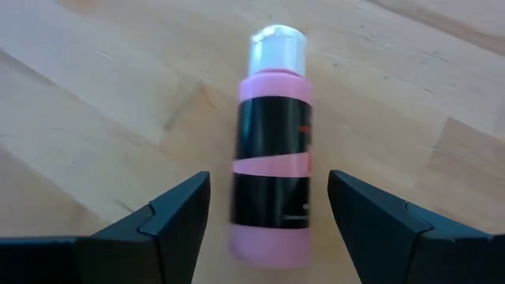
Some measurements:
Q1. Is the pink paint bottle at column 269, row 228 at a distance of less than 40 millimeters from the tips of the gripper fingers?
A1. Yes

